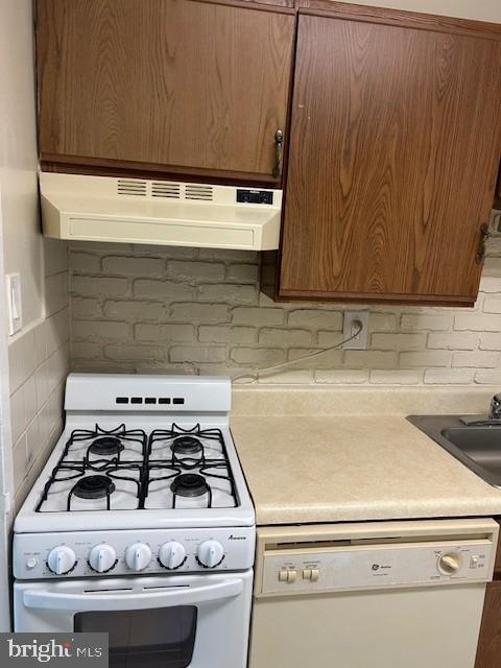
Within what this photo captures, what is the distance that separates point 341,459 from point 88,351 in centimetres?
89

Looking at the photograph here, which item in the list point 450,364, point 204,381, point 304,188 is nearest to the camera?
point 304,188

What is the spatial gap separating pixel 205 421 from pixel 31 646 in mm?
725

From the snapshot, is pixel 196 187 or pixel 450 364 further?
pixel 450 364

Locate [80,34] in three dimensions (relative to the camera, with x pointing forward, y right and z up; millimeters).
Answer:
(1131, -397, 700)

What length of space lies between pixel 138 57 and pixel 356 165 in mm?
612

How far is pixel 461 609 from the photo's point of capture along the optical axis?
4.05 ft

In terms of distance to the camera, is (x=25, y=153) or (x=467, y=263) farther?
(x=467, y=263)

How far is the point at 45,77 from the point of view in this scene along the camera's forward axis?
3.74ft

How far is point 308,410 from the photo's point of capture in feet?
5.65

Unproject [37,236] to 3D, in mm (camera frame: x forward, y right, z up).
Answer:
(1193, -527, 241)

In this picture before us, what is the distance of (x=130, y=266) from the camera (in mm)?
1571

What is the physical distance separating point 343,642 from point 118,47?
154cm

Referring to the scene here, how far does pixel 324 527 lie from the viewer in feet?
3.77

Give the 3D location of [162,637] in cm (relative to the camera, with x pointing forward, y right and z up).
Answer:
(111, -20, -70)

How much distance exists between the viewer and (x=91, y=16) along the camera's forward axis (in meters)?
1.13

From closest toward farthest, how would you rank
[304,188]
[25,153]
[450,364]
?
[25,153], [304,188], [450,364]

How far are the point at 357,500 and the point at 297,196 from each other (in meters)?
0.79

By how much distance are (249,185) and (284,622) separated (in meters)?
1.10

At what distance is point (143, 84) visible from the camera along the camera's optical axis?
1.18m

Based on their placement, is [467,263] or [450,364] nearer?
[467,263]

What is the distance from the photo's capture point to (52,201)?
1154 mm

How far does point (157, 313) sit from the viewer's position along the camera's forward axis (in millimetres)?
1614
